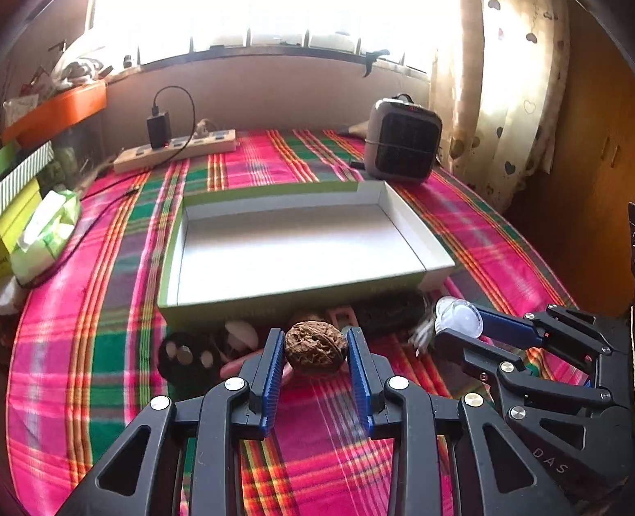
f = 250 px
Depth reading at the surface at x=446, y=132?
0.509 m

Which of the surface at x=333, y=134 or the surface at x=171, y=298 is the shorter distance from the camera?
the surface at x=171, y=298

What's the distance from my viewpoint to the surface at x=182, y=161?
0.387 m

The surface at x=333, y=309 is it farther from camera than the surface at x=287, y=405? Answer yes or no.
yes

Compute the depth of the surface at x=261, y=454 in camera coordinates.
0.113 m

Using depth, how far is the surface at x=446, y=132 from the surface at x=261, y=454?
0.682 m

